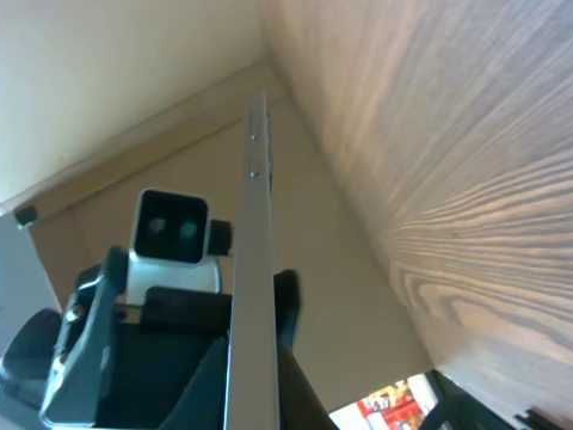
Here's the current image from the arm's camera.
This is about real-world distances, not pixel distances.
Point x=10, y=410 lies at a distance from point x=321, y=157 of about 731 millimeters.
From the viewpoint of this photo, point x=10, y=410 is 230 millimeters away.
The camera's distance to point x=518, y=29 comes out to 198 millimeters.
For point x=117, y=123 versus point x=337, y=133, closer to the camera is point x=337, y=133.
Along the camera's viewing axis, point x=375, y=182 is 565 millimeters out.
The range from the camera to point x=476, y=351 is 508 millimeters.
